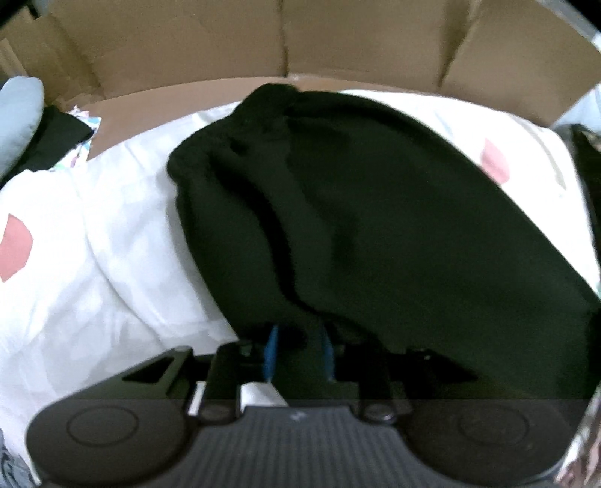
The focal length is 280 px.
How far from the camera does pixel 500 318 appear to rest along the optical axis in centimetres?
21.2

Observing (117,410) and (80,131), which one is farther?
(80,131)

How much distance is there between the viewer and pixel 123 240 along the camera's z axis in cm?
23.5

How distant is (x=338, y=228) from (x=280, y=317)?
85 millimetres

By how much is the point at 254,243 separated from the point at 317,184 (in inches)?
2.94

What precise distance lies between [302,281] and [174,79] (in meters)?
0.382

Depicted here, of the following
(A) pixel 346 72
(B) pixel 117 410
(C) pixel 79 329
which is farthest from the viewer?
(A) pixel 346 72

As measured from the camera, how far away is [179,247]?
0.782ft

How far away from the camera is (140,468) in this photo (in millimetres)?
35

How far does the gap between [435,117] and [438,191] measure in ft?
0.406

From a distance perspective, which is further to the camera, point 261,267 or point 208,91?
point 208,91

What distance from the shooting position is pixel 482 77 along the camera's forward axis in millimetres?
271

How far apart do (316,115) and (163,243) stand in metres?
0.191

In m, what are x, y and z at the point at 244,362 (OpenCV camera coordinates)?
(-0.019, 0.035, 0.092)

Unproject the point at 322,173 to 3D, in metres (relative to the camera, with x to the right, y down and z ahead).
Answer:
(0.021, -0.078, 0.236)

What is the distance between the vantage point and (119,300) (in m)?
0.224

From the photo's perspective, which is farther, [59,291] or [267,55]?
[267,55]

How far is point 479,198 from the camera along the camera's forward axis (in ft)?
0.762

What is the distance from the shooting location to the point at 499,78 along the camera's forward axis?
0.261m

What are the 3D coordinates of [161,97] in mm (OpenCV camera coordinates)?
(-204, -247, 325)

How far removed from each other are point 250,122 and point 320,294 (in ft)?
0.563

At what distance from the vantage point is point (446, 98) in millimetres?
284

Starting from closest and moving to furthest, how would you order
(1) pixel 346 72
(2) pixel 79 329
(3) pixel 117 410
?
(3) pixel 117 410 < (2) pixel 79 329 < (1) pixel 346 72
